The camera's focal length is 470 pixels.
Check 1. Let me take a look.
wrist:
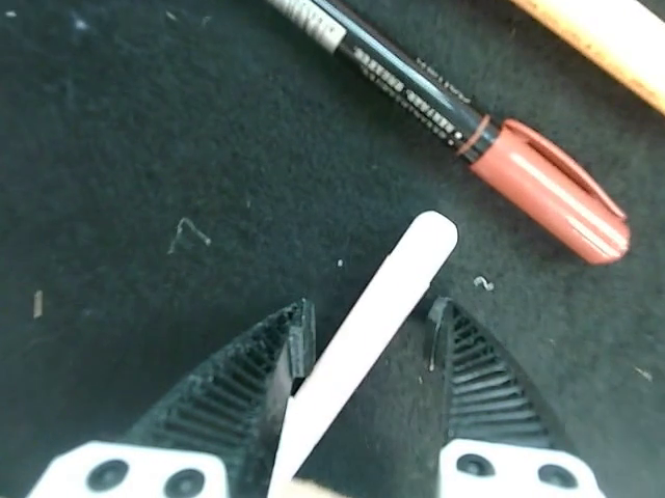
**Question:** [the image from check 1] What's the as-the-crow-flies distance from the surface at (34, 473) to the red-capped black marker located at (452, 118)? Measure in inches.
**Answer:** 7.3

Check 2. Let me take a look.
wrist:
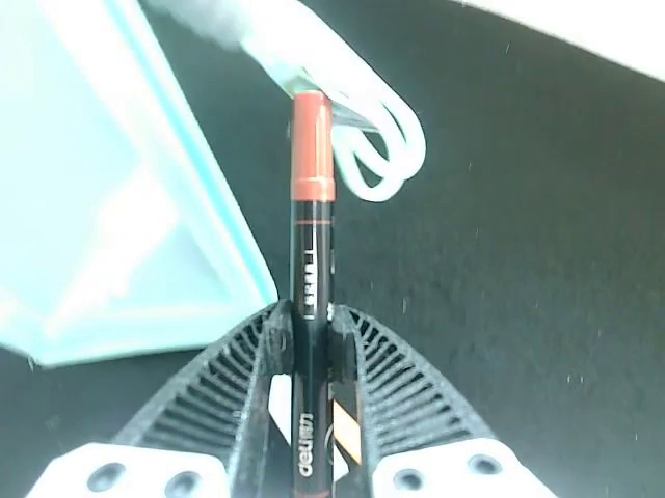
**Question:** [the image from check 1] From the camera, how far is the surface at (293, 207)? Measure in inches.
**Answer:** 5.7

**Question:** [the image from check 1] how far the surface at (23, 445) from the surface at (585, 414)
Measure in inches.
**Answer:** 7.4

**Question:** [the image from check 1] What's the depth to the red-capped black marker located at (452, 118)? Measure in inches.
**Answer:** 5.0

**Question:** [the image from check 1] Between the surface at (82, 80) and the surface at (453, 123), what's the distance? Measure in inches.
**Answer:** 4.3

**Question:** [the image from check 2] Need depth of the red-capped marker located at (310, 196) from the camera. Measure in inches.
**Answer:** 5.3

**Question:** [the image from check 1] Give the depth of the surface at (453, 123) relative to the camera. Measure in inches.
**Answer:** 5.0

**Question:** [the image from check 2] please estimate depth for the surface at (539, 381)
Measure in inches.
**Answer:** 9.9

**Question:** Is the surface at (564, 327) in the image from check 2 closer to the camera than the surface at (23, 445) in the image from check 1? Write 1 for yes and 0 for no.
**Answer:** 0

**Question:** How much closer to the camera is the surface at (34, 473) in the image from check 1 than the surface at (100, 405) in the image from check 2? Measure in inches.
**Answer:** 3.2

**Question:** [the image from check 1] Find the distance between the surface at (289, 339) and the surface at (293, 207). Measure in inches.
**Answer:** 1.7

